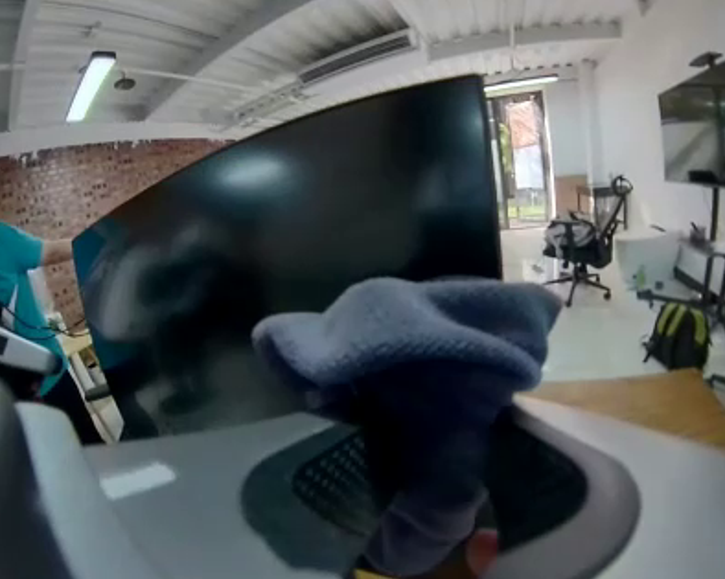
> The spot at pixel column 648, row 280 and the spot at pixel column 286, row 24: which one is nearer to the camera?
The spot at pixel column 648, row 280.
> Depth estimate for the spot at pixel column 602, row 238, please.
About 4.9 ft.
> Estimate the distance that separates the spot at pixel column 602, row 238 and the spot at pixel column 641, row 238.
About 1.9 ft.
